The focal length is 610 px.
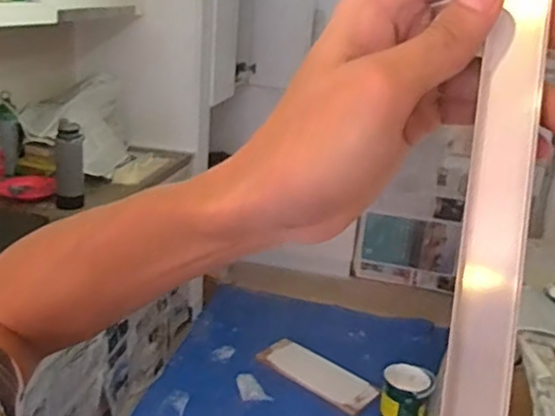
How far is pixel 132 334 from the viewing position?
8.477 feet

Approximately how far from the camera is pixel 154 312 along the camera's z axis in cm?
276.0

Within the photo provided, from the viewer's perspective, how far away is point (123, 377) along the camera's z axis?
2528mm

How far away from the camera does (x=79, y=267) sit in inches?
12.48

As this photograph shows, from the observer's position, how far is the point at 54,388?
1.959m

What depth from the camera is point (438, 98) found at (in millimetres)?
250

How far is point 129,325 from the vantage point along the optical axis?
2544 mm

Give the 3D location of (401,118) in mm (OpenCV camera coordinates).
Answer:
(40, -30, 206)

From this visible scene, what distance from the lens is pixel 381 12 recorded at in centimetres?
21.7

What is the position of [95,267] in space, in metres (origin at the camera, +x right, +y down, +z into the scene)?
(-0.096, 0.030, 0.312)

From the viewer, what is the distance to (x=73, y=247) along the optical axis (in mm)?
312
